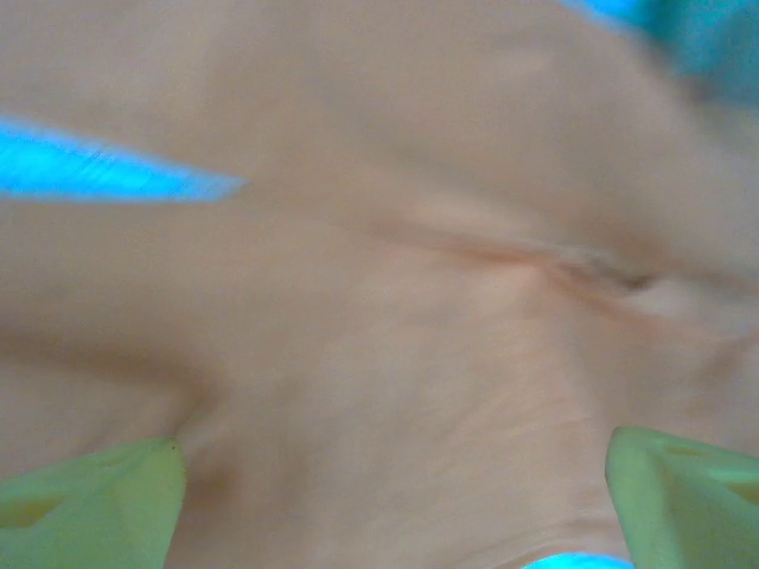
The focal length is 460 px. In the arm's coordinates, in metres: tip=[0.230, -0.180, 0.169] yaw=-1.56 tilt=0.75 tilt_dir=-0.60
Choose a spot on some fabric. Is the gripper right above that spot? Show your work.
Fabric: pixel (480, 261)
Going straight down, the gripper lands at: (244, 395)
Offset right in the image ~ 0.150 m
Offset up in the image ~ 0.079 m
Image right, in the arm's axes = (cos(yaw), sin(yaw)) = (cos(-1.56), sin(-1.56)) = (0.011, -1.000)
Image up, in the arm's axes = (-sin(yaw), cos(yaw)) = (1.000, 0.011)
Move = offset right * image right + offset up * image up = 0.150 * (0.011, -1.000) + 0.079 * (1.000, 0.011) = (0.081, -0.149) m
New position = tip + move = (0.230, -0.180) + (0.081, -0.149) = (0.311, -0.329) m
Length of the move = sqrt(0.081**2 + (-0.149)**2) = 0.170 m
Lined up (within 0.02 m)? 0.170 >= 0.02, so no
